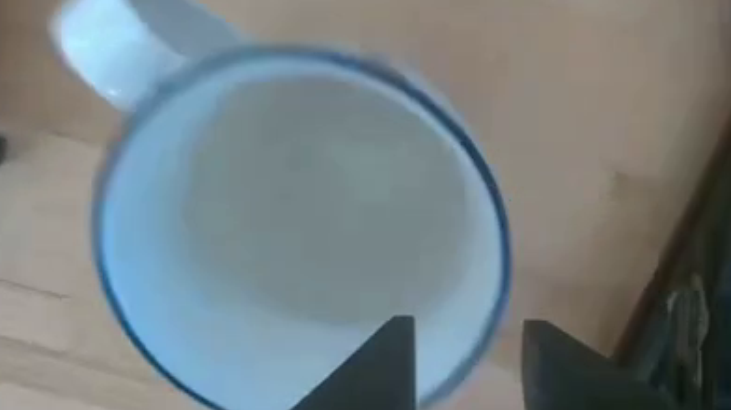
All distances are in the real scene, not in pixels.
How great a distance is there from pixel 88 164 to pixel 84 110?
20 millimetres

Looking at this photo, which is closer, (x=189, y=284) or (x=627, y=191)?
(x=189, y=284)

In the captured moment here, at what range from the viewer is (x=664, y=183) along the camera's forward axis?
214 millimetres

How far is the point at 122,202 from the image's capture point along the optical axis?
124mm

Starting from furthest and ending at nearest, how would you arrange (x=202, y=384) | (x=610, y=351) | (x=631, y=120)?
(x=610, y=351) > (x=631, y=120) > (x=202, y=384)

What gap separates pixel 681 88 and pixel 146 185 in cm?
17.6

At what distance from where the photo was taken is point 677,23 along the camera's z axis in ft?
0.65

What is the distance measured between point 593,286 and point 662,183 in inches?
1.85

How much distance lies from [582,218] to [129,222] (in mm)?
160

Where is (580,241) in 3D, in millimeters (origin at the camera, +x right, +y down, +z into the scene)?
(82, 14, 223)

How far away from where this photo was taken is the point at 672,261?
0.710 ft

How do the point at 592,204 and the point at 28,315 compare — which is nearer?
the point at 592,204

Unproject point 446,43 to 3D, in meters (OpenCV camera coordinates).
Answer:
(0.028, -0.055, 0.207)

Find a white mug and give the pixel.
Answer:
(289, 239)

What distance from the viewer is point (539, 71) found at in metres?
0.21

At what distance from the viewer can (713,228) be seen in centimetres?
19.4

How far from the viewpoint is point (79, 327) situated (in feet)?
0.84

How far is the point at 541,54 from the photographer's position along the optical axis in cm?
20.4
